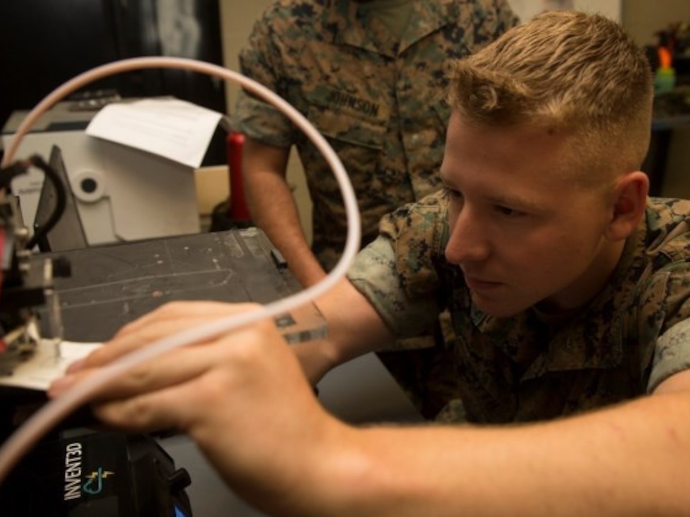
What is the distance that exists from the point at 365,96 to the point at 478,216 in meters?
0.96

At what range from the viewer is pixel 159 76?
261cm

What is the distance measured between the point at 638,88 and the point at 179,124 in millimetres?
926

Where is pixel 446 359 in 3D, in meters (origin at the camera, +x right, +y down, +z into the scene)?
(0.23, 0.23, 1.59)

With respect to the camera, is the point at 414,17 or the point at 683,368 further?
the point at 414,17

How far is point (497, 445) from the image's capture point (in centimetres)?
52

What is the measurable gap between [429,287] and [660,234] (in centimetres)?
36

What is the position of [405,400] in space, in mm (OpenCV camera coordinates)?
(100, 236, 1167)

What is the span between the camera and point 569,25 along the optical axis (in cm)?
91

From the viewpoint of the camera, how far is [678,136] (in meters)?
4.21

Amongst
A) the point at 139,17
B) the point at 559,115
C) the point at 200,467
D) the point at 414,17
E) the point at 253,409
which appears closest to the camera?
the point at 253,409

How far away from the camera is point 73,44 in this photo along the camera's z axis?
246 centimetres

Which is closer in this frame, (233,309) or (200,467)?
(233,309)

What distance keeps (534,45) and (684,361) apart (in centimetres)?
44

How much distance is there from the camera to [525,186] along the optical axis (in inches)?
31.9

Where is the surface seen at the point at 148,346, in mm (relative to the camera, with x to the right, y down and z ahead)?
(-140, 63, 517)

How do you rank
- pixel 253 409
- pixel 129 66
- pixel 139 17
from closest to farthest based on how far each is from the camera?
pixel 253 409 → pixel 129 66 → pixel 139 17

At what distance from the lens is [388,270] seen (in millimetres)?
1123

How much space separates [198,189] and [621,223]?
154 cm

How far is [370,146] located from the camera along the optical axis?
176cm

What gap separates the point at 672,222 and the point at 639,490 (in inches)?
22.1

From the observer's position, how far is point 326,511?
0.49 m

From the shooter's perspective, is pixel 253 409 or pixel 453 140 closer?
pixel 253 409
